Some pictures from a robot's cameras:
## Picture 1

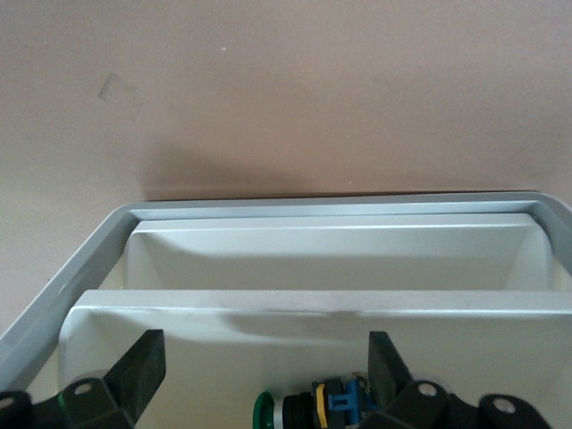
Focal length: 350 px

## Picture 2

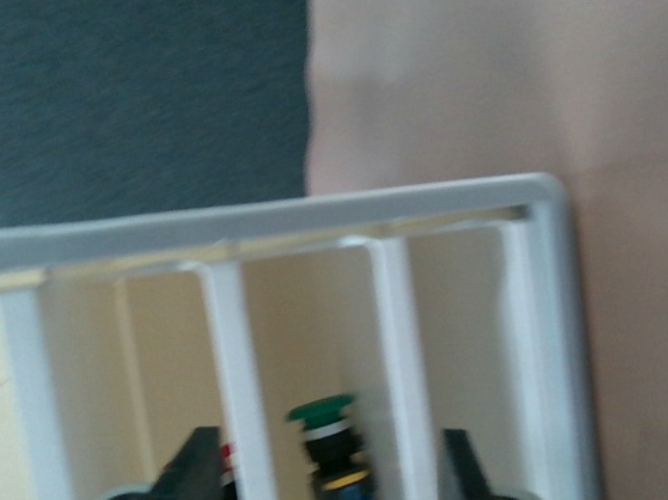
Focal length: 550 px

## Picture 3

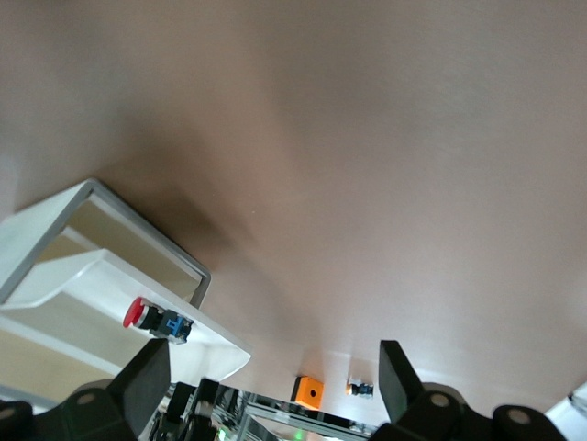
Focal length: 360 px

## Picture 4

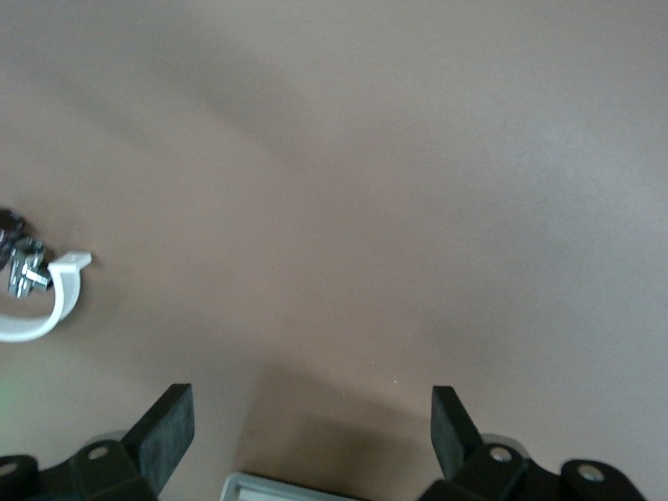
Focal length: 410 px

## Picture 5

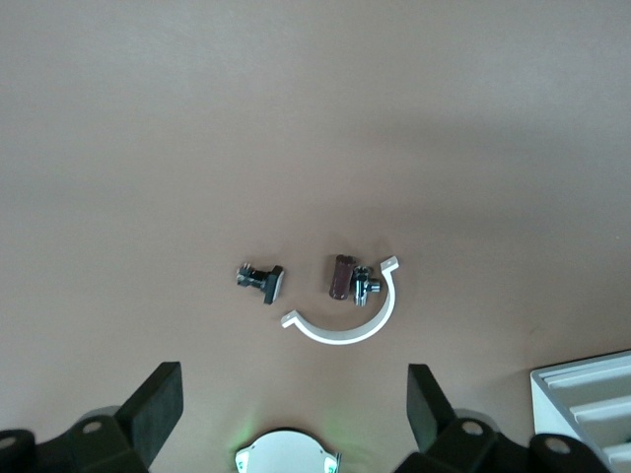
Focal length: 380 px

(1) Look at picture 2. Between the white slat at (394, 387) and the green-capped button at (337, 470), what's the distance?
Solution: approx 3.3 inches
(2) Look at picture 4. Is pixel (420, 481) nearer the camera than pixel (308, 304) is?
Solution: No.
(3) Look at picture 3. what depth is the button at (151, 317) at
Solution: Estimated at 17.3 inches.
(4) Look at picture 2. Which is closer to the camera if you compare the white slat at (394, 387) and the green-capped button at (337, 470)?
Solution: It looks like the white slat is nearer.
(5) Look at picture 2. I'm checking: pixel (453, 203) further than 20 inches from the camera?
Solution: No.
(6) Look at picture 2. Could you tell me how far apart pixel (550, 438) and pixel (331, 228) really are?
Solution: Close to 5.7 inches.
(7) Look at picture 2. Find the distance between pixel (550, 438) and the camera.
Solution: Close to 9.7 inches.
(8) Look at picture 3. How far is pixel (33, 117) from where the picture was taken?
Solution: 18.1 inches or so.
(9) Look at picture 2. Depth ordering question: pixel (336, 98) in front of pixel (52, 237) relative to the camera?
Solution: No.
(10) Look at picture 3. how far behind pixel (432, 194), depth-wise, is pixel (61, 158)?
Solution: Estimated 5.6 inches.
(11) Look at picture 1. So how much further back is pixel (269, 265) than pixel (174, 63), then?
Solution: The gap is 1.9 inches.
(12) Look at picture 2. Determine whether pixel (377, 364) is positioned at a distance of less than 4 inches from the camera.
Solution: No.
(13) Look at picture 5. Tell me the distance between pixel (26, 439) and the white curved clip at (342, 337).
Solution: Best guess: 20.7 inches.
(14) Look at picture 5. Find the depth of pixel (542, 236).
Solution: Around 21.7 inches.
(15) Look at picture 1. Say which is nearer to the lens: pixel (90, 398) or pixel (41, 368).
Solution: The nearer one is pixel (90, 398).
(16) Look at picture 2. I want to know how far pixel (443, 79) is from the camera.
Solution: 13.3 inches.
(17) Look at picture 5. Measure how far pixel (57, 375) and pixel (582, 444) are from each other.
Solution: Somewhere around 30.4 inches.
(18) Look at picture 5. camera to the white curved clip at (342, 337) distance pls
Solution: 23.6 inches or so.
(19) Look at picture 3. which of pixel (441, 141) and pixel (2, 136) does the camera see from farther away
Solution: Pixel (2, 136) is the more distant one.
